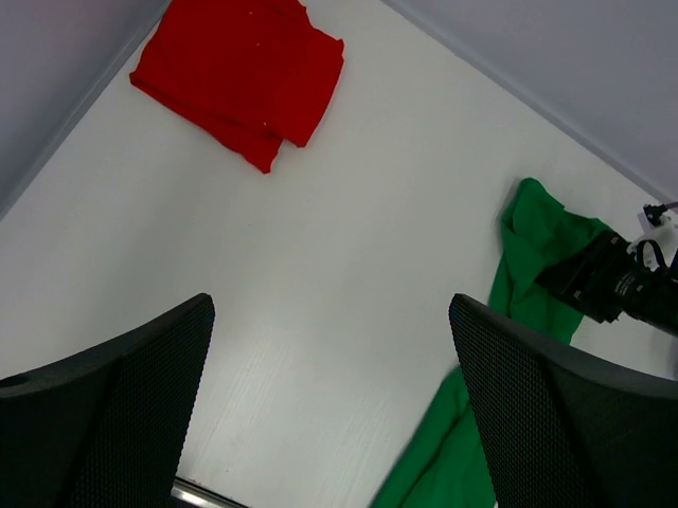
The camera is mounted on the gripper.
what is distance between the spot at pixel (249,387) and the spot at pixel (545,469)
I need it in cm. 44.6 cm
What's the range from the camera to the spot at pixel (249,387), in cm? 49.1 cm
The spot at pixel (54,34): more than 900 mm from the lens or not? no
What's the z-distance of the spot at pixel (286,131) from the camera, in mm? 518 mm
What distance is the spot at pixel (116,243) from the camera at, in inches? 18.7 in
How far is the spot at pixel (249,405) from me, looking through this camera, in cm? 48.8 cm
